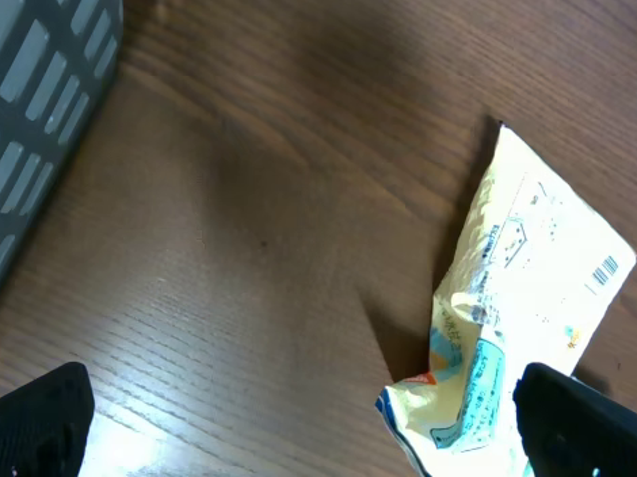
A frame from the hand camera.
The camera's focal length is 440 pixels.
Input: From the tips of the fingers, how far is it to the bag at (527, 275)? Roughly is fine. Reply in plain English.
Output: Distance from the claw tips to the bag at (527, 275) is estimated at 19 cm.
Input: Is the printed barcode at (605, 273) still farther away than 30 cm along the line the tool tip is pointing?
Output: no
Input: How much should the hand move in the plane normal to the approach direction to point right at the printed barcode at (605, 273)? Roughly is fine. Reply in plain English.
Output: The sideways and vertical offset from the gripper's axis to the printed barcode at (605, 273) is 18 cm right and 7 cm down.
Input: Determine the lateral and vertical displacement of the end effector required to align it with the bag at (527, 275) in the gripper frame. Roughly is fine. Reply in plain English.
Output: The sideways and vertical offset from the gripper's axis to the bag at (527, 275) is 13 cm right and 6 cm down.
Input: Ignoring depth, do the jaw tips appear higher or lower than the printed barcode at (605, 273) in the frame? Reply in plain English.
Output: In the frame, the jaw tips appear lower than the printed barcode at (605, 273).
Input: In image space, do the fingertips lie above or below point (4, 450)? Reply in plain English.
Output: The fingertips appear above point (4, 450) in the shot.
